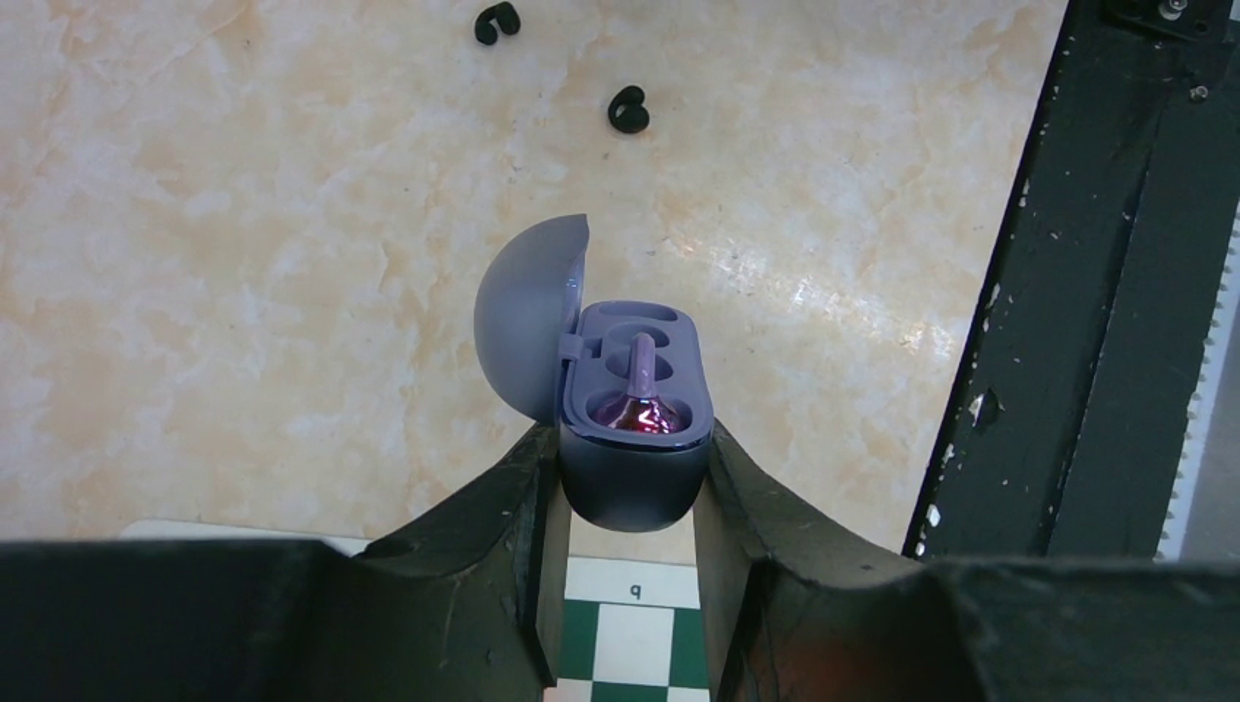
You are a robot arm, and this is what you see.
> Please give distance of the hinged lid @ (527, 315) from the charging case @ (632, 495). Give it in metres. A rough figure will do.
About 0.04 metres.
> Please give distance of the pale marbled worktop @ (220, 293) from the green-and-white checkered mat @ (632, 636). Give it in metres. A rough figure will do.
About 0.28 metres.
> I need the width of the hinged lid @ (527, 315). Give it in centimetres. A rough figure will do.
Something like 2 centimetres.
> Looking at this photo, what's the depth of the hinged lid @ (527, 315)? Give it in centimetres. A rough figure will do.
The hinged lid @ (527, 315) sits about 11 centimetres away.
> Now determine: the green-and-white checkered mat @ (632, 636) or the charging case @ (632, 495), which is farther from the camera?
The green-and-white checkered mat is further away.
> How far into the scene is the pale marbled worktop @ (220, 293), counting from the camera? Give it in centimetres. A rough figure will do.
Somewhere near 34 centimetres.
